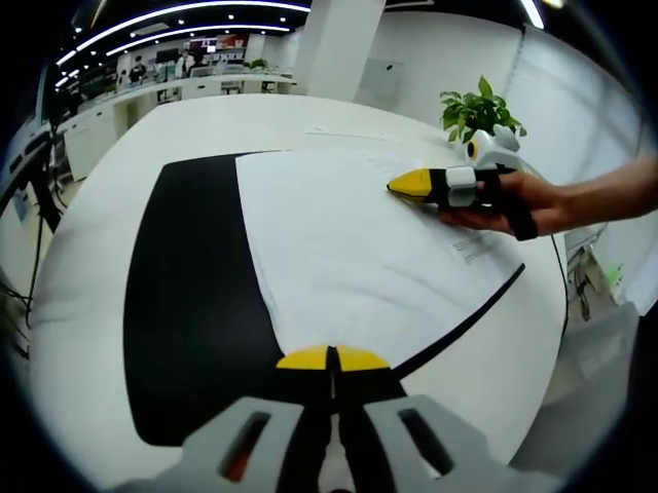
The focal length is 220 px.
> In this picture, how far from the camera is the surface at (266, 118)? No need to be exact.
44 cm
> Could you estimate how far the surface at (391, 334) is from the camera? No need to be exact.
14 cm
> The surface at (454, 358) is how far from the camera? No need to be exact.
13 cm
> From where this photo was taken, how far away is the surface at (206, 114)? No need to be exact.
43 cm
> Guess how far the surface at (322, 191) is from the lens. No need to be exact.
24 cm
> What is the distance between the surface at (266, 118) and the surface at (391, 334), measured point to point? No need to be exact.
51 cm
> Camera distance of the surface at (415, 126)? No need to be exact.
91 cm
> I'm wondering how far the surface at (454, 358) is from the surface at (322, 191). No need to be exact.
21 cm
